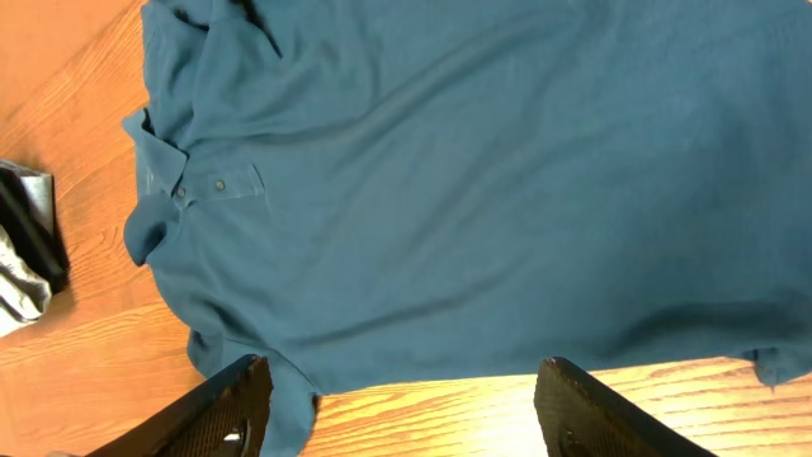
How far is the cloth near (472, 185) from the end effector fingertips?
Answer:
27.5 centimeters.
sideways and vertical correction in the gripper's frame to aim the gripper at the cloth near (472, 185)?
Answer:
Right 5.8 centimeters; down 4.4 centimeters.
